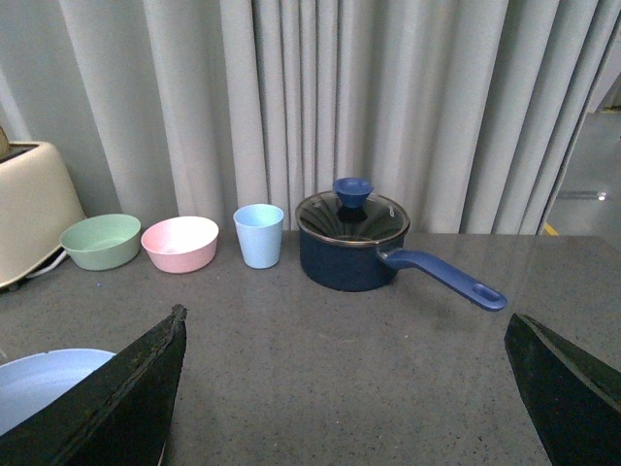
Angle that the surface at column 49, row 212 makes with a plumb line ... 2°
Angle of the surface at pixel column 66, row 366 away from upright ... 40°
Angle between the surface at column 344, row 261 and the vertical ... 5°
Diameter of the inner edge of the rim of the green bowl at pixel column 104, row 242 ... 4.3 inches
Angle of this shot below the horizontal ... 27°
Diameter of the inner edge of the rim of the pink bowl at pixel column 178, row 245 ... 4.3 inches
